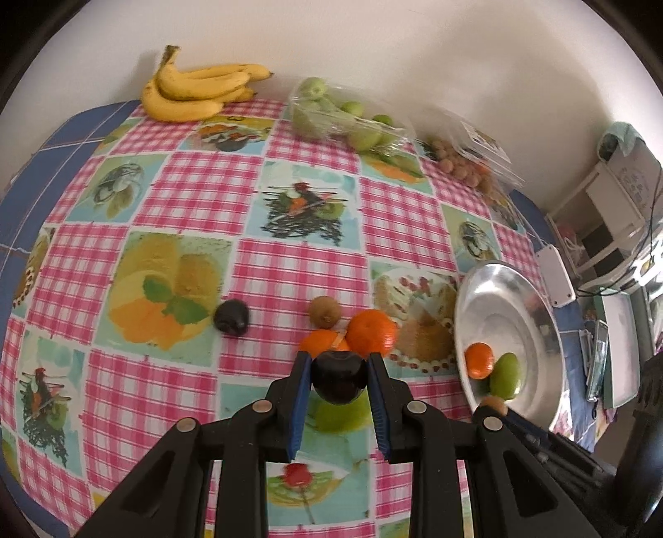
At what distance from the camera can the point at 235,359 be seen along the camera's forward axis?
0.580 ft

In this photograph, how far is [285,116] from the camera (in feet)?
1.12

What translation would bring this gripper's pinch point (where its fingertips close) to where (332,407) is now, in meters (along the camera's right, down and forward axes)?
(-0.002, 0.042, 0.026)

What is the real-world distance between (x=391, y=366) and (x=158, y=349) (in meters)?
0.19

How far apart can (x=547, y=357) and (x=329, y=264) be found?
1.101ft

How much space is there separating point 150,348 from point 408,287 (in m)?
0.24

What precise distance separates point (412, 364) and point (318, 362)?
0.425ft

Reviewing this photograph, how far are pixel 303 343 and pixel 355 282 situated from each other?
0.284ft

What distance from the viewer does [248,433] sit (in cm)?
6.4

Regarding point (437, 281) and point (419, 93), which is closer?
point (437, 281)

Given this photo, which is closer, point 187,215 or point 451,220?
point 187,215

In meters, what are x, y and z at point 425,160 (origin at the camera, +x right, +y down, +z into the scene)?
(0.162, -0.235, 0.396)

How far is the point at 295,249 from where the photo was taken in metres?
0.23

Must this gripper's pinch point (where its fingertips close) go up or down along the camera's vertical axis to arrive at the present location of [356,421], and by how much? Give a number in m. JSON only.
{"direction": "down", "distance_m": 0.053}

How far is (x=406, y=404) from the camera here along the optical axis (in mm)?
81

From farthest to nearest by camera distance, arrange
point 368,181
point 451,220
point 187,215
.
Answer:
1. point 451,220
2. point 368,181
3. point 187,215

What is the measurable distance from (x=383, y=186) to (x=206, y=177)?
0.721 feet

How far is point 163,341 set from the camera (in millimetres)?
163

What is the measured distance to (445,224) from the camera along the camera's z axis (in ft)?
1.05

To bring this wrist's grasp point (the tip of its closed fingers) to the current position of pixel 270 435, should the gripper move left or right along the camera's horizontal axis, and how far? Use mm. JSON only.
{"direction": "left", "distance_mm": 20}

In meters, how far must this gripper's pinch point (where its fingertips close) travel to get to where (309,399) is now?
0.07

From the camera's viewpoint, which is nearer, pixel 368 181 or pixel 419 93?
pixel 368 181

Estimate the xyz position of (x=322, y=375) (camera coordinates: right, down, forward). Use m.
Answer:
(-0.006, 0.040, 0.116)

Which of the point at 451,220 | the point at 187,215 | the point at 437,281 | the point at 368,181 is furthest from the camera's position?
the point at 451,220

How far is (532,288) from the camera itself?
28.4cm

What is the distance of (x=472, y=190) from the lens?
404 millimetres

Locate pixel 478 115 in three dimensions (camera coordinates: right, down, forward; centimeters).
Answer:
(29.2, -36.0, 36.8)
